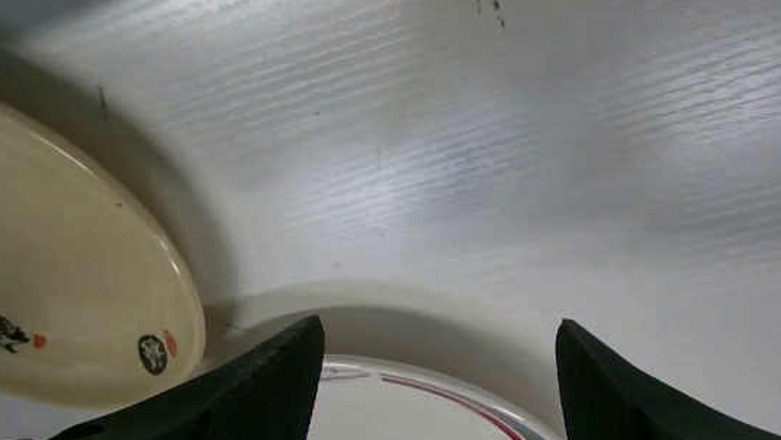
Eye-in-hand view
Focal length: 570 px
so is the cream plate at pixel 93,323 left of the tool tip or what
Yes.
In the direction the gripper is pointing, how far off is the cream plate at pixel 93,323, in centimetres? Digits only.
4.5
